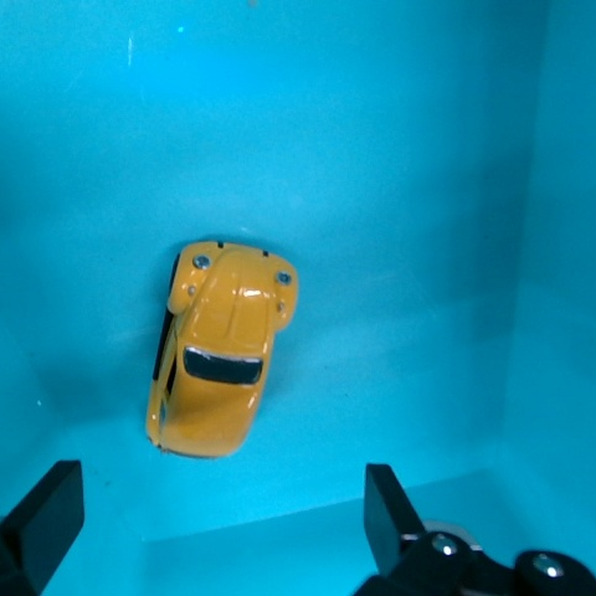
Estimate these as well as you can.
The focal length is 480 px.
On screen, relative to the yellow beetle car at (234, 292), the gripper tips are lower.
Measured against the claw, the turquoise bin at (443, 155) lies right.
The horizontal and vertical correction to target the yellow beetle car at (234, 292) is 0.2 cm right and 6.1 cm up.
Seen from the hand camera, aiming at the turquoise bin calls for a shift up.
